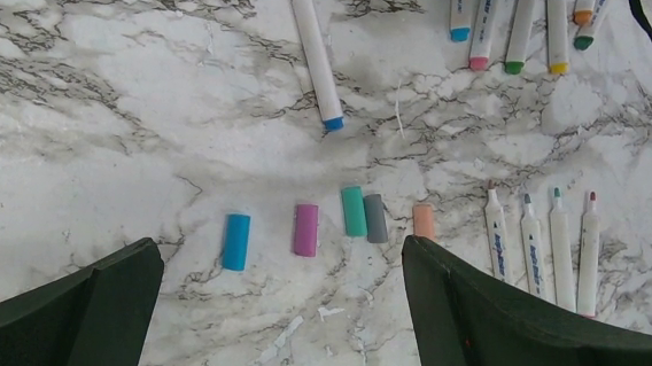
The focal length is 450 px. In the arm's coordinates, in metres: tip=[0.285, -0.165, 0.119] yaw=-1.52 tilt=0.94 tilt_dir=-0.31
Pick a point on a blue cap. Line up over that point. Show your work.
Blue cap: at (238, 224)
Where the gripper would land: (202, 222)
Offset right in the picture ≈ 0.018 m
Offset up in the picture ≈ -0.001 m
Picture right, in the arm's axes = (cos(yaw), sin(yaw)) = (cos(-1.52), sin(-1.52)) = (0.051, -0.999)
Picture up, in the arm's axes = (-sin(yaw), cos(yaw)) = (0.999, 0.051)
Move = offset right · picture right + offset up · picture up = 0.018 · (0.051, -0.999) + (-0.001) · (0.999, 0.051) = (0.000, -0.018) m
Goal = tip + move = (0.285, -0.165) + (0.000, -0.018) = (0.285, -0.183) m
Distance to move = √(0.000² + (-0.018)²) = 0.018 m
Lined up to begin with (within 0.02 m)? 0.018 < 0.02, so yes
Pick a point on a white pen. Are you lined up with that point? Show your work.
White pen: at (307, 21)
Where the gripper would land: (202, 222)
Offset right in the picture ≈ 0.060 m
Offset up in the picture ≈ 0.116 m
Picture right, in the arm's axes = (cos(yaw), sin(yaw)) = (cos(-1.52), sin(-1.52)) = (0.051, -0.999)
Picture up, in the arm's axes = (-sin(yaw), cos(yaw)) = (0.999, 0.051)
Move = offset right · picture right + offset up · picture up = 0.060 · (0.051, -0.999) + 0.116 · (0.999, 0.051) = (0.119, -0.054) m
Goal = tip + move = (0.285, -0.165) + (0.119, -0.054) = (0.404, -0.219) m
Distance to move = √(0.119² + (-0.054)²) = 0.131 m
Lined up (within 0.02 m)? 0.131 ≥ 0.02, so no
